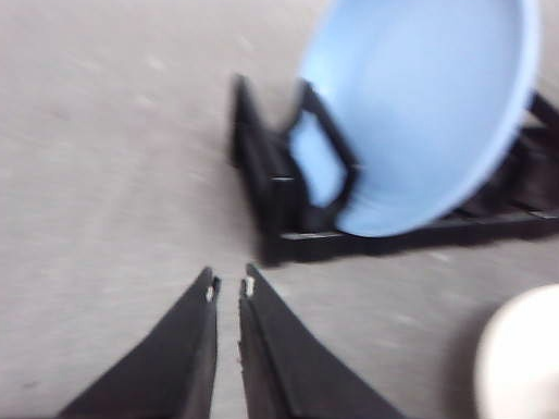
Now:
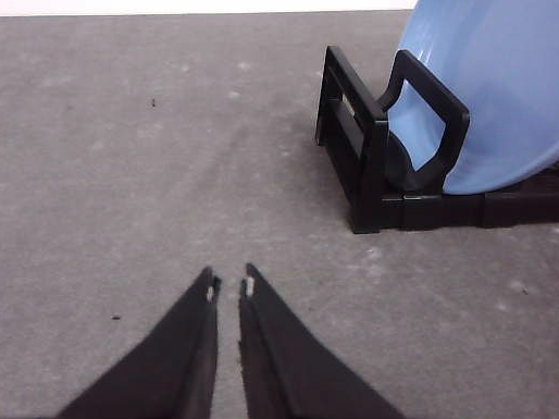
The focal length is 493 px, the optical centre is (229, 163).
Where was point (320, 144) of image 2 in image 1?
[233, 165]
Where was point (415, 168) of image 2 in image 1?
[318, 204]
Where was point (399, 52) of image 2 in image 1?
[302, 81]
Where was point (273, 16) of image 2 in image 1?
[185, 0]
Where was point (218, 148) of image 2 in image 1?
[131, 172]
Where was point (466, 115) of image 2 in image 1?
[360, 166]
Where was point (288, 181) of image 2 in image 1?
[201, 210]
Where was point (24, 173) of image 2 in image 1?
out of view
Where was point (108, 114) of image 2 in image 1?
[11, 130]
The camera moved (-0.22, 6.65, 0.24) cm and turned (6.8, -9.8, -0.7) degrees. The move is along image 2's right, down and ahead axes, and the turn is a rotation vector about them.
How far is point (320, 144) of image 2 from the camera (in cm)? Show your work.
Same point in image 1: (233, 165)
Lens distortion: small
Corrected for the turn = (233, 165) rotated by (-6.8, 9.8, 0.7) degrees = (318, 225)
Disparity in y = 225 − 144 = 81 px
Pixels from centre = 225 − 163 = 62 px
Depth = (focal length × move down − pixels from centre × move ahead) / disparity = (493 × 6.65 − 62 × 0.24) / 81 = (3278.45 − 14.88) / 81 = 3263.57 / 81 = 40.3 cm
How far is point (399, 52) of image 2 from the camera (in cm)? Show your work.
Same point in image 1: (302, 81)
Lens distortion: small
Corrected for the turn = (302, 81) rotated by (-6.8, 9.8, 0.7) degrees = (391, 140)
Disparity in y = 140 − 52 = 88 px
Pixels from centre = 140 − 163 = -23 px
Depth = (focal length × move down − pixels from centre × move ahead) / disparity = (493 × 6.65 − (-23) × 0.24) / 88 = (3278.45 − (-5.52)) / 88 = 3283.97 / 88 = 37.3 cm
